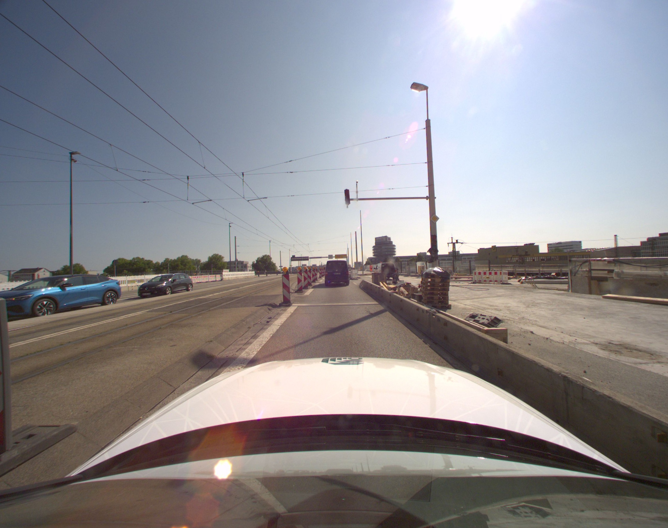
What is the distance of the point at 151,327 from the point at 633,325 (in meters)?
11.5

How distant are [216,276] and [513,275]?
136ft

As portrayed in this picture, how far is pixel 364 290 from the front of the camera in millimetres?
15090

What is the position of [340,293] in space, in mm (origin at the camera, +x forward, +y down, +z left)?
(13623, 1663, -80)

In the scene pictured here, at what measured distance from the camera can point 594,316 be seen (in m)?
6.74

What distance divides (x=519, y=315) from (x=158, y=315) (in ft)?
36.3

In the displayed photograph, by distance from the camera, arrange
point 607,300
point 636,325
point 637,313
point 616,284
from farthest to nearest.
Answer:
1. point 616,284
2. point 607,300
3. point 637,313
4. point 636,325

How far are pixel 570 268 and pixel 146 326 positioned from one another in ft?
56.0

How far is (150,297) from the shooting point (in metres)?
16.8

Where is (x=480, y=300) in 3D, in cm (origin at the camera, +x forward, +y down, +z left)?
(1027, 153, -581)

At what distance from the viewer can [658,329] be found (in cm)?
541

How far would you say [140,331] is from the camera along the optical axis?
5951mm

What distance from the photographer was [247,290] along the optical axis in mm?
16189

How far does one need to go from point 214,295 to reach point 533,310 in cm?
1413

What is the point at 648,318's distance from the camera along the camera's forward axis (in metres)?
6.19

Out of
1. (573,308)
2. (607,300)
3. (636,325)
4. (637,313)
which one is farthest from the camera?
(607,300)

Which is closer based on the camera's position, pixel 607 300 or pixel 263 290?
pixel 607 300

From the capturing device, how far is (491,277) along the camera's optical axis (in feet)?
74.2

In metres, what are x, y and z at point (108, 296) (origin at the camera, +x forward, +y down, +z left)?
(12.25, 1.66, 11.26)

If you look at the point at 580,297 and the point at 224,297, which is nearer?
the point at 580,297

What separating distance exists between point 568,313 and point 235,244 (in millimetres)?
60244

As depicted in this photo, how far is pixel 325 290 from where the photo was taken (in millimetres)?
15356

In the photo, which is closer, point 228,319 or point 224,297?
point 228,319
